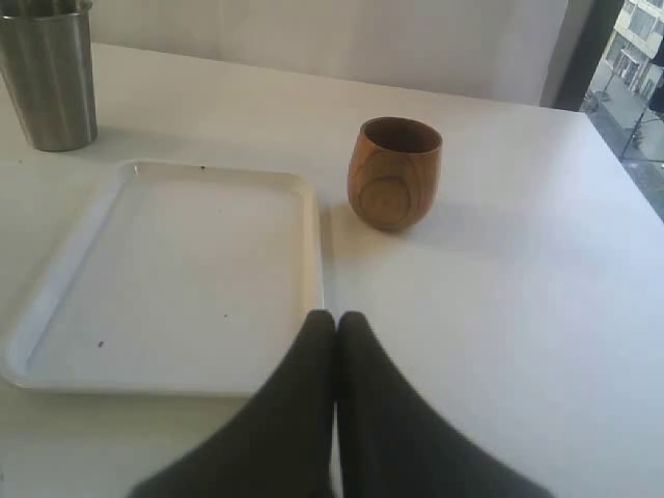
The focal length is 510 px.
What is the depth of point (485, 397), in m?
0.304
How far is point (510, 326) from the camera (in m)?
0.356
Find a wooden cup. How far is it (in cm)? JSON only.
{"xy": [395, 163], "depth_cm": 39.2}
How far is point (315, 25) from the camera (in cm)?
69.1
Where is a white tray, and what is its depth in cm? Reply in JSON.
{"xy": [181, 287], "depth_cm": 35.3}
